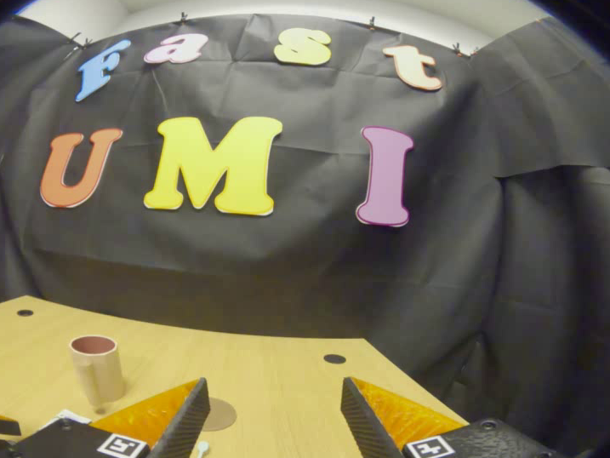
How far would I have to move to get from the coaster @ (219, 414) to the cup @ (97, 369) in a straight line? 20.2 cm.
Find the distance between the coaster @ (219, 414) and the camera. 31.0 cm.
Tell me if the point at (441, 176) is nearer to the camera than 42 cm. Reply YES or NO. NO.
Tell me the distance between the point at (441, 176) and the point at (75, 283). 115.9 cm.
whether the point at (341, 378) is farther from the viewer than the cup @ (97, 369)
Reply YES or NO. YES.
Do you think the point at (250, 451) or the point at (119, 188) is closer to the camera? The point at (250, 451).
Range to the point at (156, 201)? 67.8 cm.
please estimate depth for the point at (208, 333) 64.3 cm.
